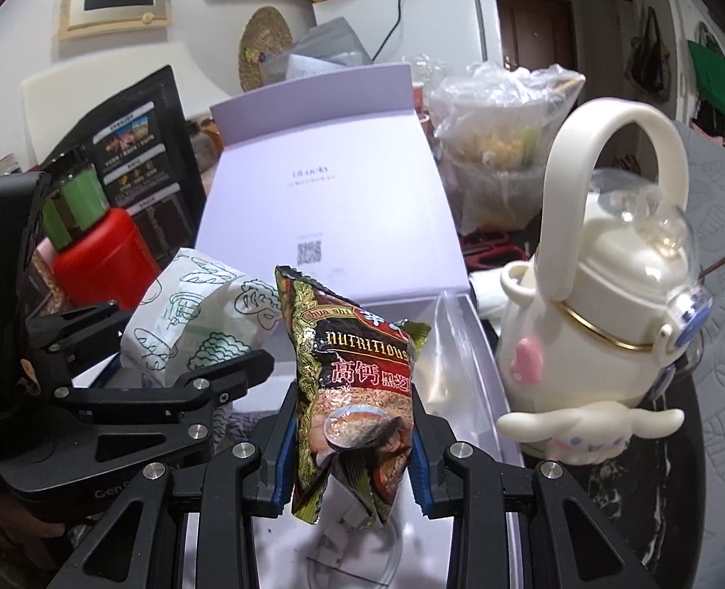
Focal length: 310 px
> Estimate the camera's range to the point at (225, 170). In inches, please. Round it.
11 in.
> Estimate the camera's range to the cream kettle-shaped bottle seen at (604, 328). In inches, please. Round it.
3 in.
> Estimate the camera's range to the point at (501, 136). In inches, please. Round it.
10 in.
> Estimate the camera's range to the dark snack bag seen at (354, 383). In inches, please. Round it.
3 in.
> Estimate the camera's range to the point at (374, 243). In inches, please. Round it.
9 in.
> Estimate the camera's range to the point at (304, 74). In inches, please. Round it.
14 in.
